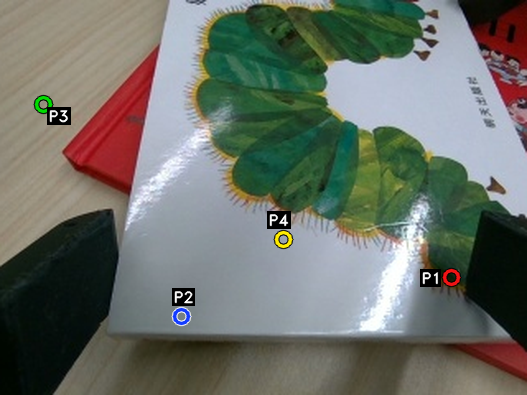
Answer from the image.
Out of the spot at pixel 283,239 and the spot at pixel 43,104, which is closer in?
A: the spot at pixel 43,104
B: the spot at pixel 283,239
B
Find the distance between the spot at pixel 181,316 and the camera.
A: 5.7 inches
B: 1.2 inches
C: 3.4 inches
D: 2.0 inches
C
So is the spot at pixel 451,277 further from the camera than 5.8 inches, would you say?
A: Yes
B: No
B
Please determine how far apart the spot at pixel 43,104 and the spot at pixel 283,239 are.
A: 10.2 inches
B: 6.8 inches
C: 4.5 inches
C
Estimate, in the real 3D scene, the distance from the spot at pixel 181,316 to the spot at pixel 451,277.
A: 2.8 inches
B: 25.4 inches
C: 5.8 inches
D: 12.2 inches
A
